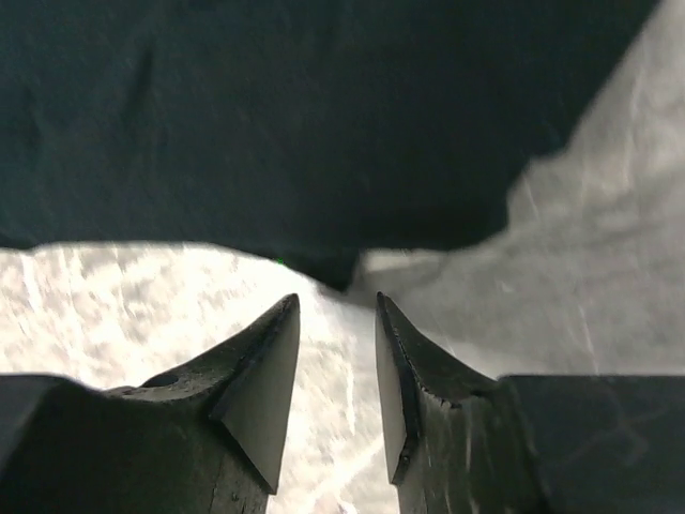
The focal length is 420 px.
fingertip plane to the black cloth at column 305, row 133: 3.9cm
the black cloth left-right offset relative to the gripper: left by 1.0cm
